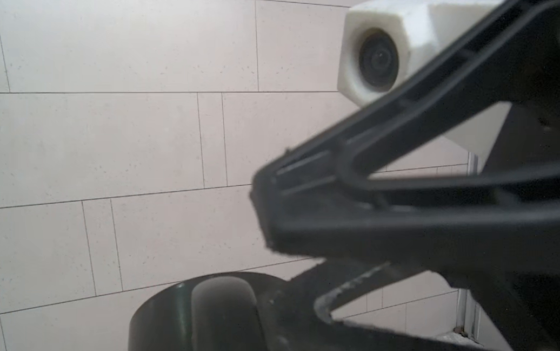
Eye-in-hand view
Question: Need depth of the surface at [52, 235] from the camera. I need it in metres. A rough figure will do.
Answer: Approximately 0.47m.

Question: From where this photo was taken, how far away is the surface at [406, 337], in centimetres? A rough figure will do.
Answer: Approximately 8cm.

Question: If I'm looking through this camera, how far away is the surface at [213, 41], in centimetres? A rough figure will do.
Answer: Approximately 56cm.

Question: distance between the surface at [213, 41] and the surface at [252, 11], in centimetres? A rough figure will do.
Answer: Approximately 8cm.

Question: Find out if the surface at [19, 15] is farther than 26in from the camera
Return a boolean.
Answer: False

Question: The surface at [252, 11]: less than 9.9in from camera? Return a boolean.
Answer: False

